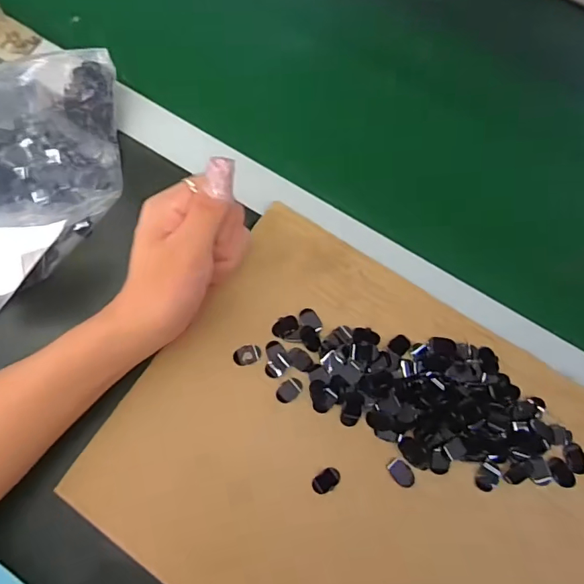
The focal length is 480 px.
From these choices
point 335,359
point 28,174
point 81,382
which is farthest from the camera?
point 28,174

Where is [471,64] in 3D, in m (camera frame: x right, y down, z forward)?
(0.209, -0.264, 0.583)

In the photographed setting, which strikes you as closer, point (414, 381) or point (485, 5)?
point (414, 381)

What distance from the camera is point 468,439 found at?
12.84 inches

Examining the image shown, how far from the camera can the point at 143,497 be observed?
31.8 centimetres

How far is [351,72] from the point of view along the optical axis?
69.3 cm

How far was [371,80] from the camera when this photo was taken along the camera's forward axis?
0.68m

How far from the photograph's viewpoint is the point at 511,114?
551 mm

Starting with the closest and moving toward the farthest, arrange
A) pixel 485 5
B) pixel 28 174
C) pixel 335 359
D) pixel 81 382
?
pixel 81 382, pixel 335 359, pixel 28 174, pixel 485 5

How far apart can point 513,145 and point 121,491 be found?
0.52m

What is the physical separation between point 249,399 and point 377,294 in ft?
0.40

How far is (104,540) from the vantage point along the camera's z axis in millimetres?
316

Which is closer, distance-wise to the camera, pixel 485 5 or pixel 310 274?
pixel 310 274

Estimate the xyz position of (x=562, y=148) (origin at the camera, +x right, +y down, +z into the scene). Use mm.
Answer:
(268, -142, 497)

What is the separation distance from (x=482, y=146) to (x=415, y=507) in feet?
1.43

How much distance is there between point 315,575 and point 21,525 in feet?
0.66

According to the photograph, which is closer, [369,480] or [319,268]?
[369,480]

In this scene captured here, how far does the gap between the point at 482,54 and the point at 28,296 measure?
1.777 feet

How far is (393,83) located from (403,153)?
3.59 inches

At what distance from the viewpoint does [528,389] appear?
339 millimetres

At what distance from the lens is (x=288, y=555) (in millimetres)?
319

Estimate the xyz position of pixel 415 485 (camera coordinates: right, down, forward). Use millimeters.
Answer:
(83, 131, 323)

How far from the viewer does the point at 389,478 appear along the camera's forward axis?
1.066 ft
